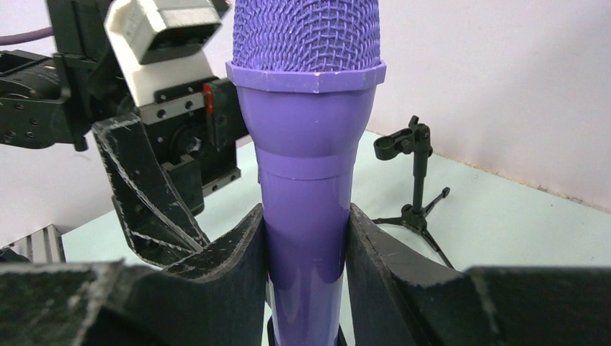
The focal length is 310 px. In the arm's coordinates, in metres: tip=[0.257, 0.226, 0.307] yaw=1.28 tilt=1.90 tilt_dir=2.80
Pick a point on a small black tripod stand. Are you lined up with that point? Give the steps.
Small black tripod stand: at (410, 140)
Where the gripper would land, going straight down: below the image
Error right in the image ≈ 0.117 m
Error up in the image ≈ 0.239 m
Image right, in the arm's axes = (cos(yaw), sin(yaw)) = (cos(1.28), sin(1.28)) = (0.287, 0.958)
Image up, in the arm's axes = (-sin(yaw), cos(yaw)) = (-0.958, 0.287)
Move = error right * image right + error up * image up = 0.117 * (0.287, 0.958) + 0.239 * (-0.958, 0.287) = (-0.195, 0.181) m
New position = tip + move = (0.257, 0.226) + (-0.195, 0.181) = (0.062, 0.407) m
Distance to move = sqrt((-0.195)^2 + 0.181^2) = 0.266 m
Lined up (within 0.02 m)? 0.266 >= 0.02, so no
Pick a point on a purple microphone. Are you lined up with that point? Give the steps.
Purple microphone: at (306, 68)
Where the gripper would land, going straight down: below the image
Error right in the image ≈ 0.012 m
Error up in the image ≈ -0.037 m (measured parallel to the ground, though from here the point appears above the landing spot)
Image right, in the arm's axes = (cos(yaw), sin(yaw)) = (cos(1.28), sin(1.28)) = (0.287, 0.958)
Image up, in the arm's axes = (-sin(yaw), cos(yaw)) = (-0.958, 0.287)
Move = error right * image right + error up * image up = 0.012 * (0.287, 0.958) + (-0.037) * (-0.958, 0.287) = (0.039, 0.001) m
New position = tip + move = (0.257, 0.226) + (0.039, 0.001) = (0.296, 0.227) m
Distance to move = sqrt(0.039^2 + 0.001^2) = 0.039 m
Lined up (within 0.02 m)? 0.039 >= 0.02, so no
